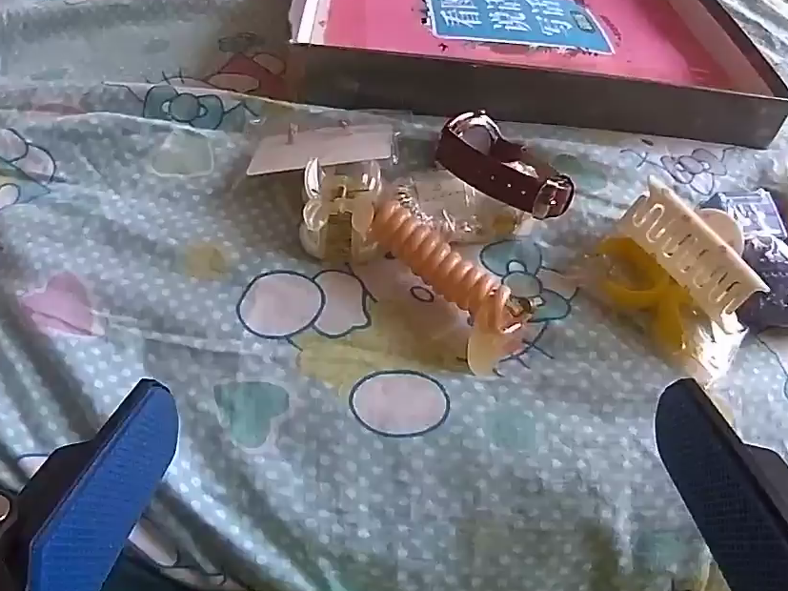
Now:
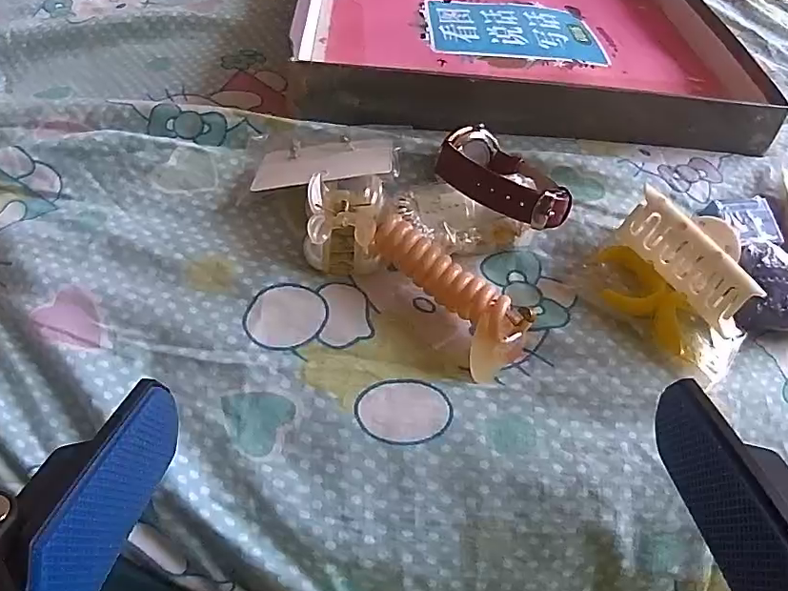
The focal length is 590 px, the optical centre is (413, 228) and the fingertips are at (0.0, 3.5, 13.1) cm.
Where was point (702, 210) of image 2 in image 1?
[705, 202]
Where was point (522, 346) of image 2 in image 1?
[521, 338]
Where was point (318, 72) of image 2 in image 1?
[317, 56]
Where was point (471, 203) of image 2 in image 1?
[471, 191]
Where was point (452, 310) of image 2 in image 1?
[450, 300]
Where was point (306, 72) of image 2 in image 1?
[305, 55]
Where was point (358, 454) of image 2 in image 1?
[354, 446]
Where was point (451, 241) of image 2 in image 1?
[450, 229]
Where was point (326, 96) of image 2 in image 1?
[324, 80]
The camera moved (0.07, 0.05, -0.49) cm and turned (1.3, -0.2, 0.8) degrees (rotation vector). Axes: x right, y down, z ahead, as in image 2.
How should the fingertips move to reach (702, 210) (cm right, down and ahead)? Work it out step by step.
Same point in image 1: (705, 202)
Lens distortion: too large to triangulate
Depth: about 27.8 cm
Right of the camera: about 15.0 cm
Down from the camera: about -0.9 cm
From the fingertips = (right, down, depth) - fingertips = (15.0, -0.9, 27.8) - (0.0, 3.5, 13.1) = (15.0, -4.4, 14.7) cm
Is that point where the fingertips would close? no
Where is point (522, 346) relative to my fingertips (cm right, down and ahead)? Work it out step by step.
Same point in image 1: (521, 338)
Lens distortion: small
With the camera's turn undone = (521, 338) rotated by (-1.3, 0.2, -0.8) degrees = (525, 350)
Disparity in y = 350 - 346 = 4 px, too small to triangulate
Depth: about 23.5 cm
Right of the camera: about 4.5 cm
Down from the camera: about 4.8 cm
From the fingertips = (right, down, depth) - fingertips = (4.5, 4.8, 23.5) - (0.0, 3.5, 13.1) = (4.5, 1.3, 10.4) cm
Is that point where the fingertips would close? no
